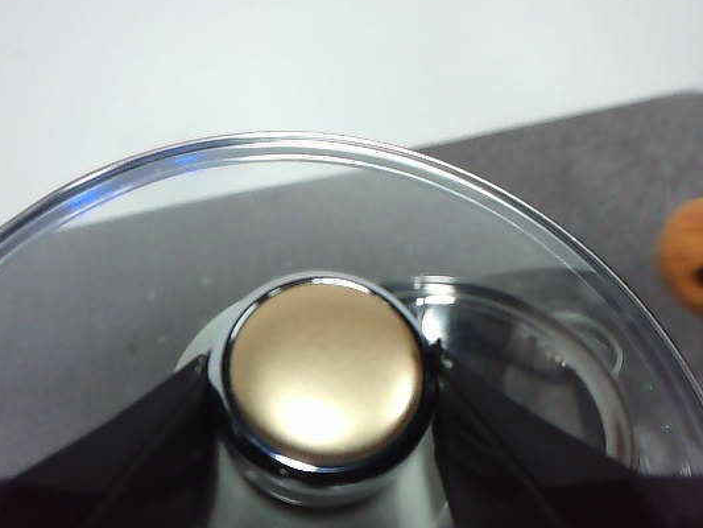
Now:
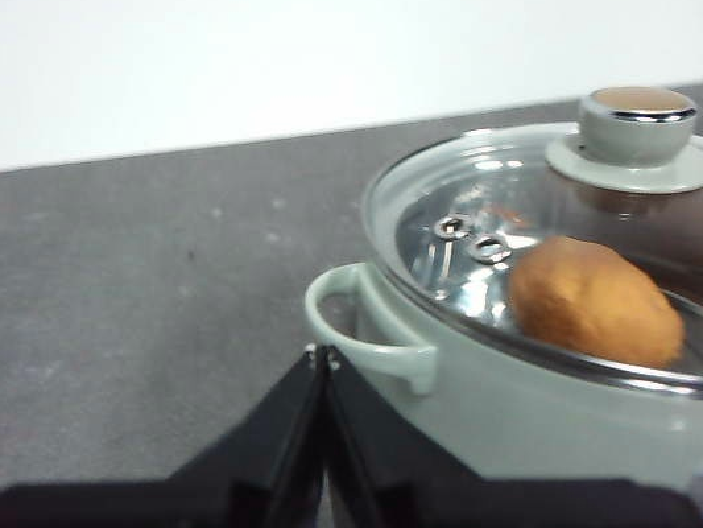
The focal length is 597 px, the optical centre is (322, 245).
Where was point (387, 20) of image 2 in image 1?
[297, 92]
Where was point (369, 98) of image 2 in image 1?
hidden
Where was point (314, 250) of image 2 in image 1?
hidden
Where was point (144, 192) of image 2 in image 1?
[83, 272]
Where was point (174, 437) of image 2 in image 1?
out of view
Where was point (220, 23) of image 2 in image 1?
[143, 106]
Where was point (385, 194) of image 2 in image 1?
hidden
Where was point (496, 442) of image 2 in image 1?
out of view
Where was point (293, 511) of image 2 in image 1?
on the gripper
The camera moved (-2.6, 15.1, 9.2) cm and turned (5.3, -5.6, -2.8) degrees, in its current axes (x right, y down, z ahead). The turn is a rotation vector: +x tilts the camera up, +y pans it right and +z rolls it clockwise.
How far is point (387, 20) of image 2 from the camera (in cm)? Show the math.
Match in image 1: (297, 92)
Lens distortion: small
Without the rotation = (297, 92) rotated by (-5.3, 5.6, 2.8) degrees = (361, 150)
Disparity in y = 150 - 20 = 130 px
Pixels from centre = 150 - 245 = -95 px
Depth = (focal length × move down - pixels from centre × move ahead) / disparity = (597 × 15.1 - (-95) × 9.2) / 130 = (9014.7 - (-874)) / 130 = 9888.7 / 130 = 76.1 cm
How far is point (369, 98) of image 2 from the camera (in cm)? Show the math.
Match in image 1: hidden, so can't triangulate
Estimated depth ≈ 81.3 cm
